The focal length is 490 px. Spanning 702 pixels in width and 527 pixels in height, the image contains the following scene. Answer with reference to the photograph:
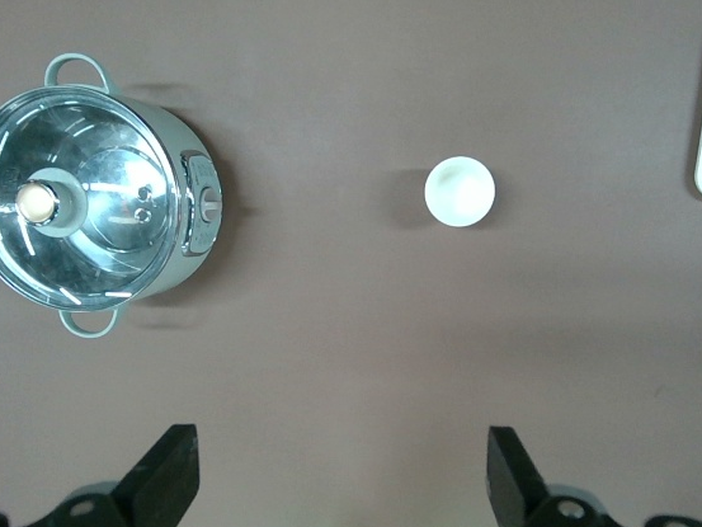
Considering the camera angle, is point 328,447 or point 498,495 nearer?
point 498,495

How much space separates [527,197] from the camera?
2.015 feet

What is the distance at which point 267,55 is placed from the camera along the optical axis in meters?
0.624

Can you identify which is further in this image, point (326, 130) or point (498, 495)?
point (326, 130)

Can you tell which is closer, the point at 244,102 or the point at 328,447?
the point at 244,102

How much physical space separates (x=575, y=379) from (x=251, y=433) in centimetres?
45.2

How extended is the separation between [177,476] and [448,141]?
1.802 feet

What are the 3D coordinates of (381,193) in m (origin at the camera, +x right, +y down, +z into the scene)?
(0.040, -0.090, 0.633)

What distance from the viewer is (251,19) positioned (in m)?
0.620

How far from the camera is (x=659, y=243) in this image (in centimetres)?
60.4

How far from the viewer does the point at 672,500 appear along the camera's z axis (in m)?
0.648

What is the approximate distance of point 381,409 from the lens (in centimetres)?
67.4

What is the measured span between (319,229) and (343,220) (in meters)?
0.034

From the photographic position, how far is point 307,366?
0.677 metres

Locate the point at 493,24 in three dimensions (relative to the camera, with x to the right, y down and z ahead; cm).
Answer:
(17.3, -29.1, 59.0)

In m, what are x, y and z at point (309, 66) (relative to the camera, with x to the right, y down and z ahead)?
(-0.052, -0.247, 0.621)

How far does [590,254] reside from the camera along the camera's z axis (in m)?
0.615

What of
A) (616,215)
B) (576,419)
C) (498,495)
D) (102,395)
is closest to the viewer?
(498,495)

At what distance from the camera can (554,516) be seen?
105 mm

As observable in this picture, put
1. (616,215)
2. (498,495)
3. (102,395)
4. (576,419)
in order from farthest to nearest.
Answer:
(102,395) → (576,419) → (616,215) → (498,495)

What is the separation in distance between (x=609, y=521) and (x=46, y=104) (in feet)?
1.998

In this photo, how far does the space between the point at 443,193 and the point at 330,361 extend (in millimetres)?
275

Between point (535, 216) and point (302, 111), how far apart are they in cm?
32.5
